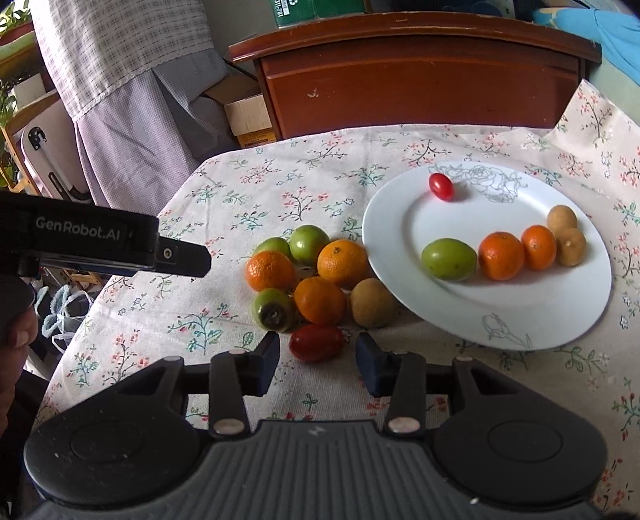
Q: open gripper how much for the red tomato (inches)? Tell me briefly.
A: Close to 0.9in.
Q: Report the longest visible dimension of the red tomato. Report lengths in inches. Answer in a sentence.
A: It's 1.3in long.
Q: Of the red tomato and the cloth, which is a longer way from the camera? Tell me briefly.
A: the cloth
Q: How far does the plate at (532, 320) sit from the cloth at (224, 192) (inches)? Tell me briefly.
A: Straight line: 13.5in.
